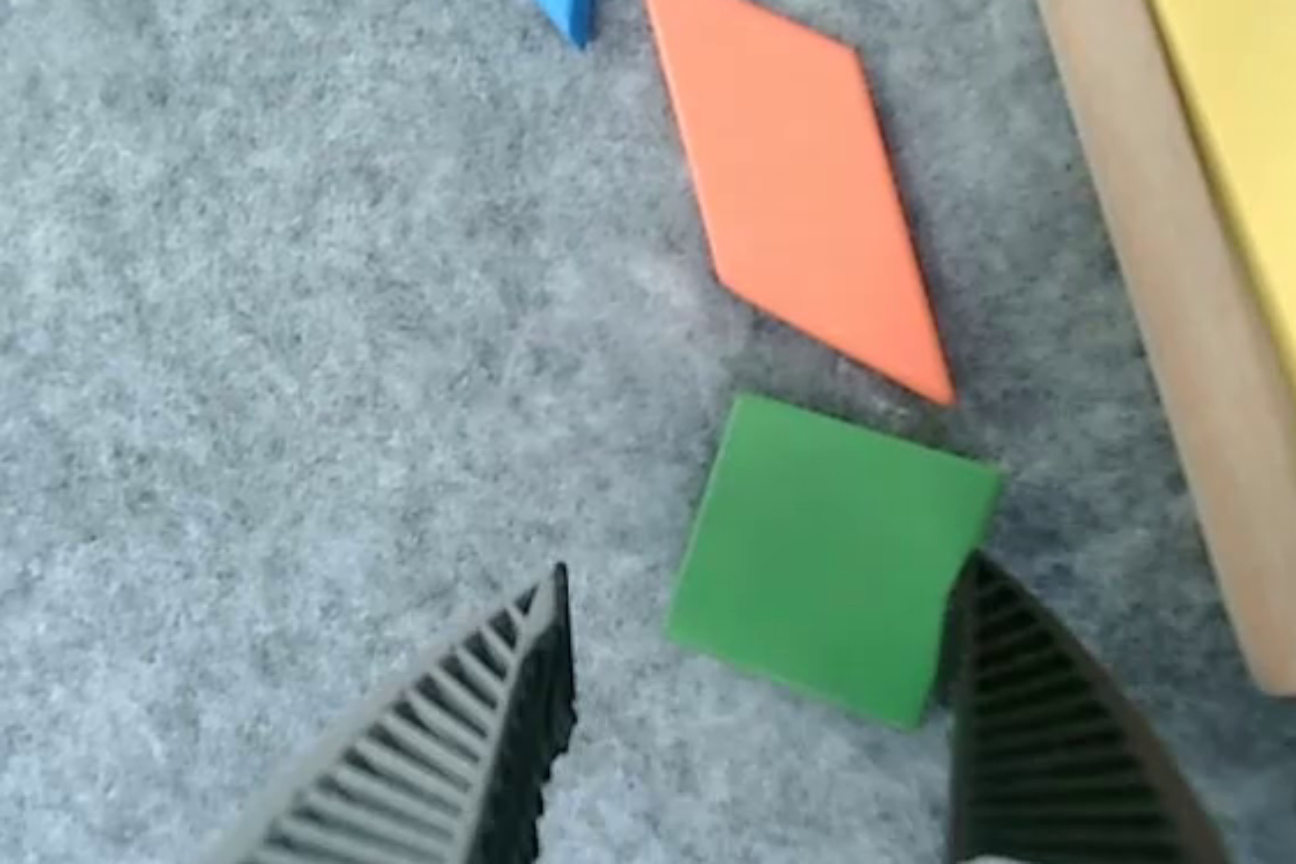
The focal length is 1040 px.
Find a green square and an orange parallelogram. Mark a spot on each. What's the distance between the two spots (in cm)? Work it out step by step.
Green square: pixel (835, 534), depth ≈ 13.5 cm
Orange parallelogram: pixel (784, 146), depth ≈ 13.8 cm
Difference in the image plane ≈ 5.2 cm
Depth difference = 13.8 - 13.5 = 0.3 cm
Straight-line distance = √(difference in the image plane² + depth difference²) = √(5.2² + 0.3²) = 5.2 cm
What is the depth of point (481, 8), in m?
0.16
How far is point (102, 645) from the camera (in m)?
0.18
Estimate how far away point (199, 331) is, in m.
0.17
